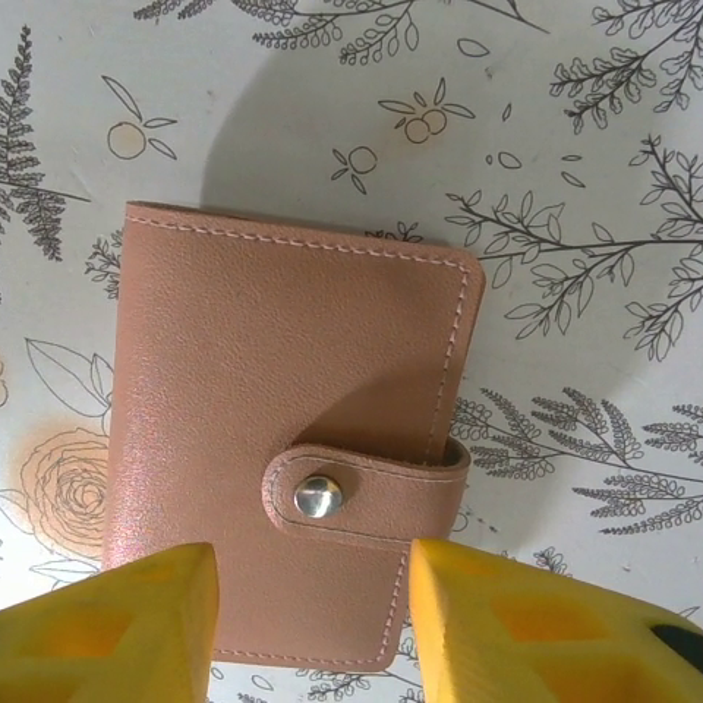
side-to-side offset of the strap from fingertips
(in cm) right: 1.5 cm
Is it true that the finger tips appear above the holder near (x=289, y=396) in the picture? no
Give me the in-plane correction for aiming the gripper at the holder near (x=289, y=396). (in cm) left: 0.5 cm, up: 1.4 cm
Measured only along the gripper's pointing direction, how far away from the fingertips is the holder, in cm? 3.2 cm
